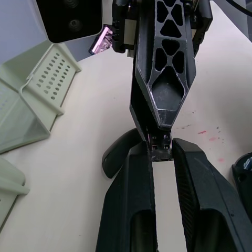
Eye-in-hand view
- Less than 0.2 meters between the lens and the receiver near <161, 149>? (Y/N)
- Y
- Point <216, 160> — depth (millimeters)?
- 248 millimeters
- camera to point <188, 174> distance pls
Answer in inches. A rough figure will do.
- 3 inches
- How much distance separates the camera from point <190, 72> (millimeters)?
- 99 millimeters
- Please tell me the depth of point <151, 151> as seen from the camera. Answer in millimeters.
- 95 millimeters
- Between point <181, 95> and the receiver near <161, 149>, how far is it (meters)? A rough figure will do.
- 0.03 meters
